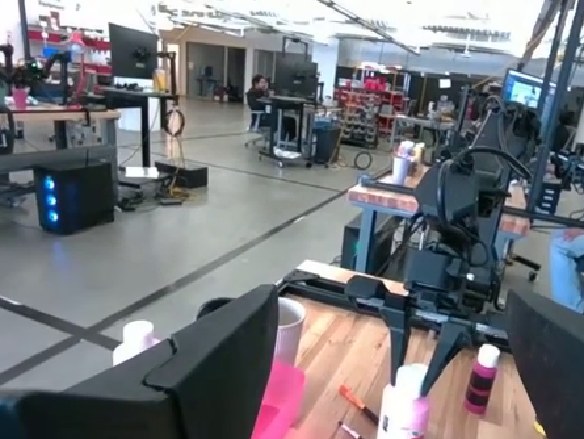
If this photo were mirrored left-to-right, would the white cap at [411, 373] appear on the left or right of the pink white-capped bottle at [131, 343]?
left

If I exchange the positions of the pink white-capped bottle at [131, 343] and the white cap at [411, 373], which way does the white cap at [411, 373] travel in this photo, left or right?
left

